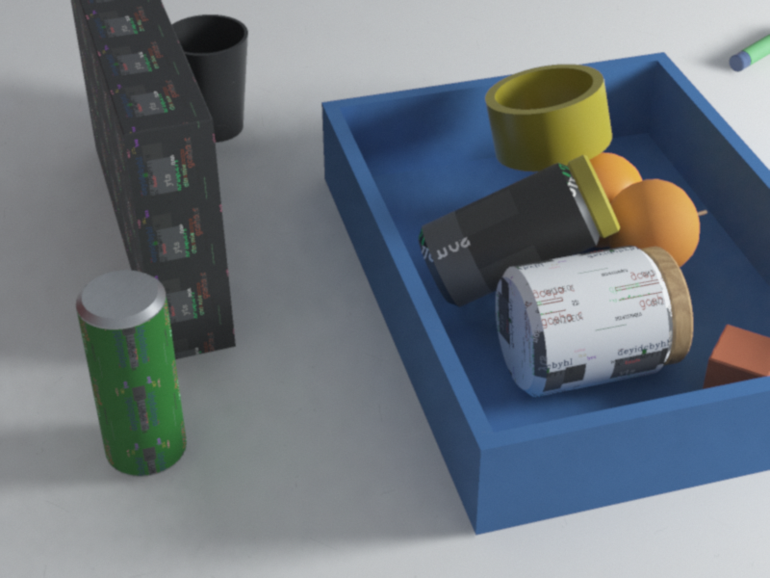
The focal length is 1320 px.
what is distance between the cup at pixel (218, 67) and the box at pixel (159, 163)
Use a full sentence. The 3D distance between the cup at pixel (218, 67) and the box at pixel (159, 163) comes to 0.286 metres.
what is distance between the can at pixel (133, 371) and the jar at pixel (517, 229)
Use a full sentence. The 3D distance between the can at pixel (133, 371) and the jar at pixel (517, 229) comes to 0.282 metres.
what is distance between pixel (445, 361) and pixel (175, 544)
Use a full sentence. The 3D distance between pixel (445, 361) and pixel (175, 544) comes to 0.200 metres.
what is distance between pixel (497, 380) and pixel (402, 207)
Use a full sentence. The 3D distance between pixel (497, 380) and pixel (402, 207) comes to 0.215 metres.
